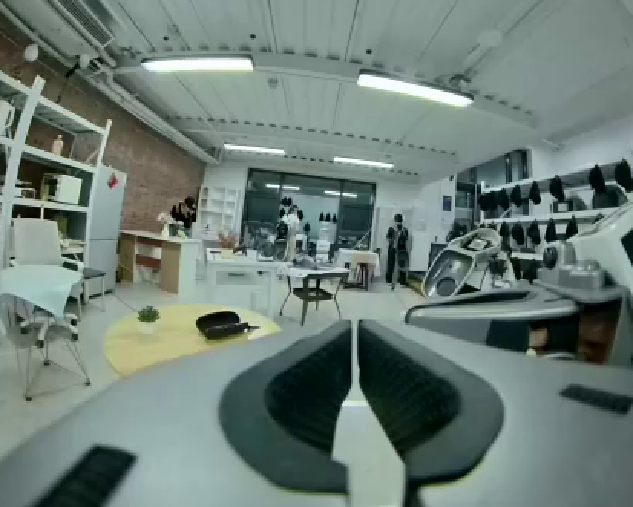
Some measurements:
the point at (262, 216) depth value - 474.7 cm.
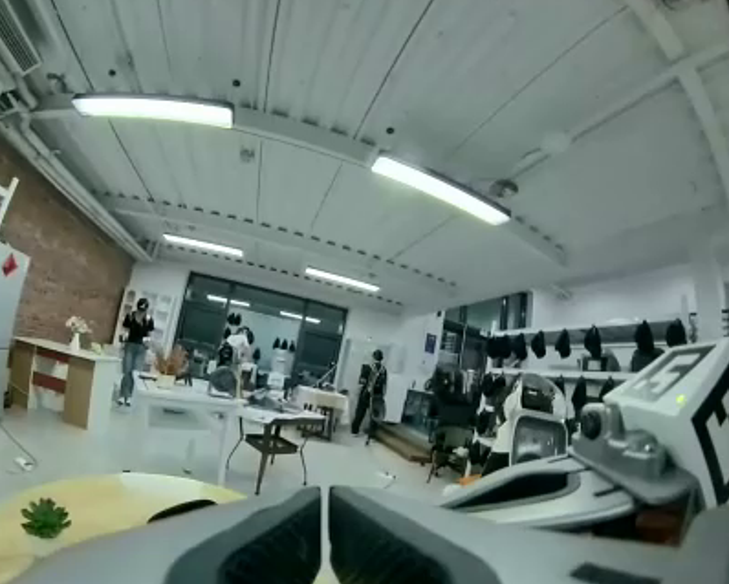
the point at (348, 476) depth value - 241.7 cm.
